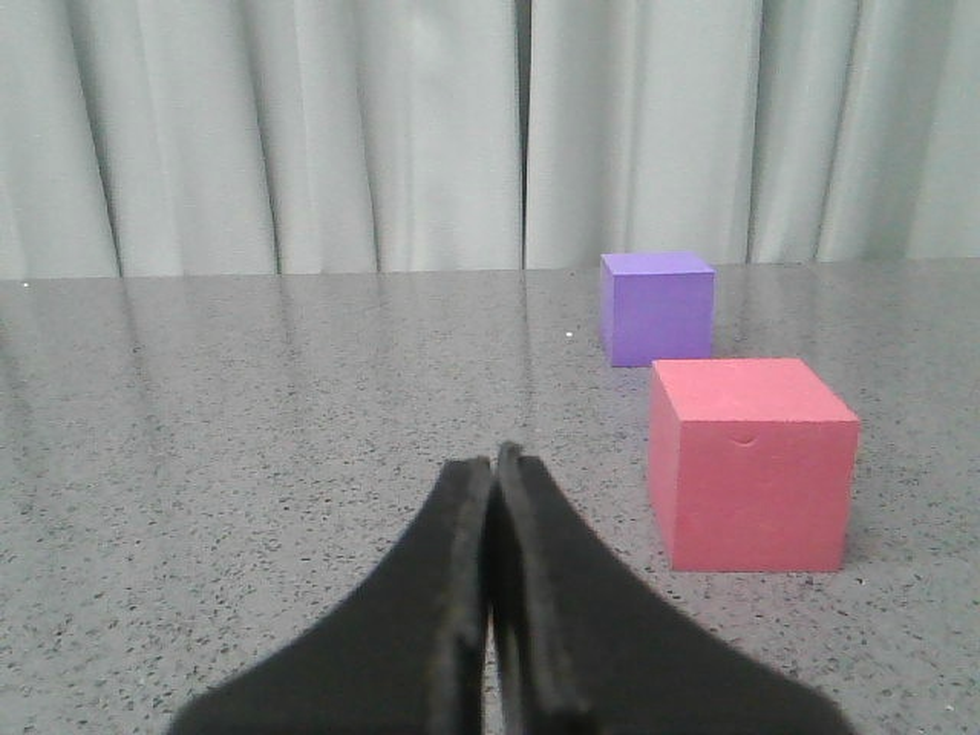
Before I do anything, I need to know how wide the pink cube at column 754, row 440 is. I need it in mm.

76 mm

Which is nearest the camera out of the purple cube at column 659, row 294 and the pink cube at column 754, row 440?

the pink cube

